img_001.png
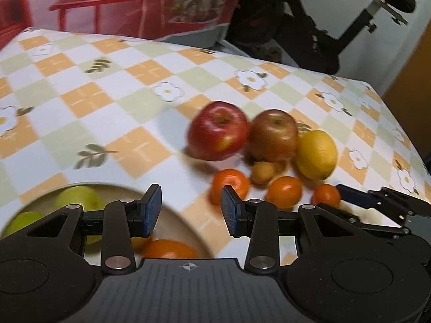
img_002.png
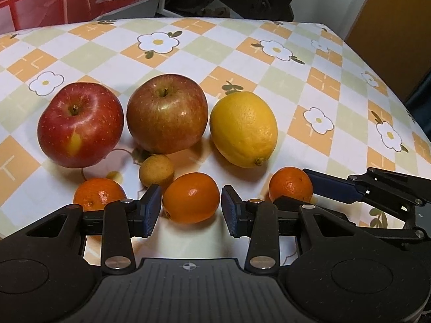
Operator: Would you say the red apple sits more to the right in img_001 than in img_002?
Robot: yes
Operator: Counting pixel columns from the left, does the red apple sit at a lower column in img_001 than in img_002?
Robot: no
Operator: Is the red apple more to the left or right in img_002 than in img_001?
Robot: left
